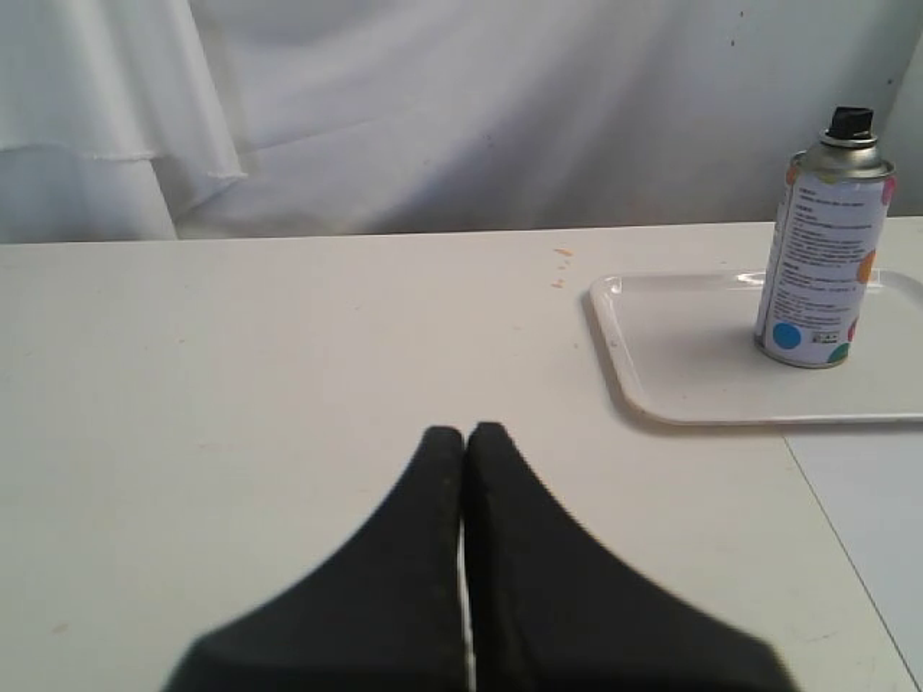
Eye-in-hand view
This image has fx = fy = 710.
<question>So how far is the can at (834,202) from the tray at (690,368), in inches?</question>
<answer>Around 5.3 in</answer>
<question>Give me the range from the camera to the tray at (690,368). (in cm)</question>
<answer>Around 48.1 cm</answer>
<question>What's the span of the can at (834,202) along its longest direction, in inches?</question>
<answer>Around 6.5 in</answer>
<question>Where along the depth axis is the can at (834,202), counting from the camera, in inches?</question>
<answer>Around 16.6 in</answer>
